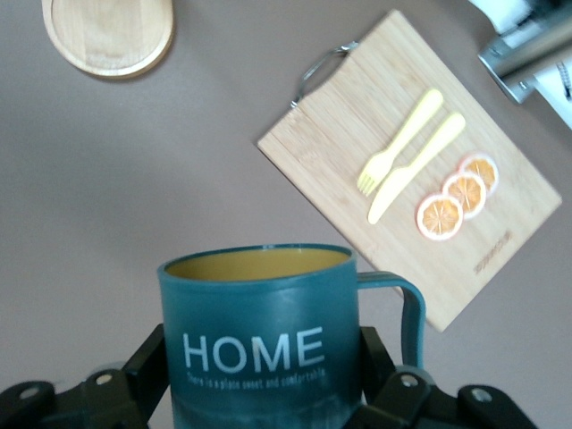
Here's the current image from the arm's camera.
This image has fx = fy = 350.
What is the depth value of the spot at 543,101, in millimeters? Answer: 462 mm.
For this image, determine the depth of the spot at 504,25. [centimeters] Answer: 45.5 cm.
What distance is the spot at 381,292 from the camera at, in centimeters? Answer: 43.6 cm.
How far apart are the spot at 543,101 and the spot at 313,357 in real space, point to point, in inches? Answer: 20.8 in.
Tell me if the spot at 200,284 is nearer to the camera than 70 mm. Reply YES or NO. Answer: NO.
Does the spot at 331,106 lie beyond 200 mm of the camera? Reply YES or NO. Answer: YES.
